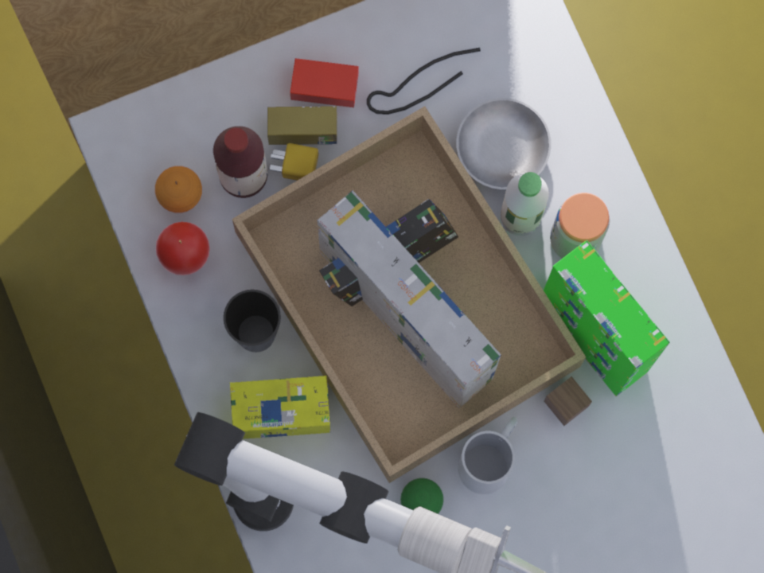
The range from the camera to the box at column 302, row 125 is 2.90 meters.
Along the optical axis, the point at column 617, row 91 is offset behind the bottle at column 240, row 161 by 0.88 meters.
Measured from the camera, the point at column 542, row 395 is 2.88 meters away.
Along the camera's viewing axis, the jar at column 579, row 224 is 2.80 meters out.
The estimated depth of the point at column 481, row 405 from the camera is 2.87 meters.
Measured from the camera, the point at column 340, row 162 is 2.87 meters away.
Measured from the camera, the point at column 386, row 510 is 2.51 meters away.
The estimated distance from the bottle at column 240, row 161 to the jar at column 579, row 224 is 0.45 meters.
